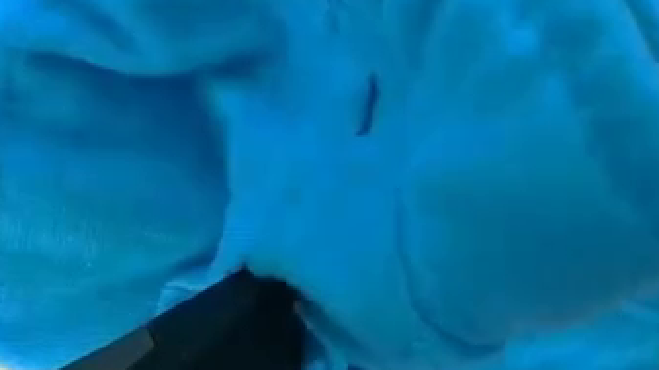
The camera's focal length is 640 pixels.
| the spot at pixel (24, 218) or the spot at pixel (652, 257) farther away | spot at pixel (24, 218) |
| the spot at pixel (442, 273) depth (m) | 0.09 |
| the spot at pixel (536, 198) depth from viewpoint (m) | 0.08 |
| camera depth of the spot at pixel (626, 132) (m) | 0.08 |
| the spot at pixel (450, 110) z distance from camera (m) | 0.09 |
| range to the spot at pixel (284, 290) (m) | 0.09 |
